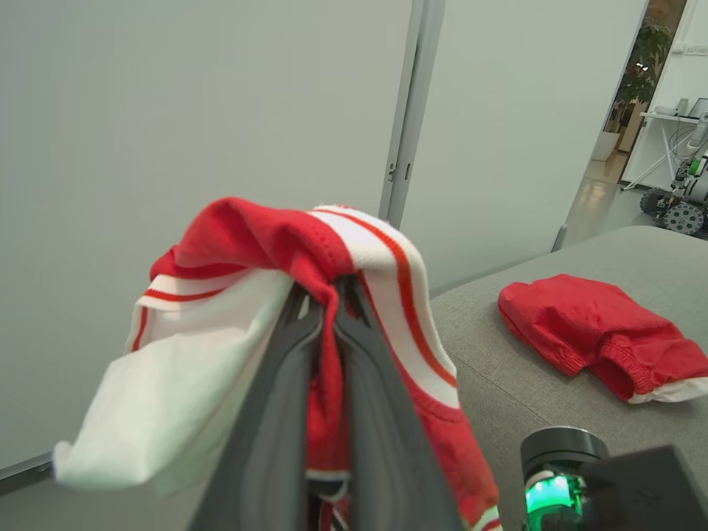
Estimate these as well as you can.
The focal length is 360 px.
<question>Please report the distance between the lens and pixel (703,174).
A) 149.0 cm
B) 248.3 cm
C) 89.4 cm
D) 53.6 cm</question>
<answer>B</answer>
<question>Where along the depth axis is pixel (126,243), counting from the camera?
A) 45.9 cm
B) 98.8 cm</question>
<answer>A</answer>
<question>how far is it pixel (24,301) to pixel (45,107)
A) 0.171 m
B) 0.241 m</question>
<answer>B</answer>
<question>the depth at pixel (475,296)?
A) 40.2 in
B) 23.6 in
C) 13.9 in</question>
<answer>B</answer>
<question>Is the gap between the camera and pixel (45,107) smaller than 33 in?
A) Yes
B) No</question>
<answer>A</answer>
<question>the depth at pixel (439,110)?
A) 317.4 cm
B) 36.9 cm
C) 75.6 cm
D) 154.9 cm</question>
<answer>C</answer>
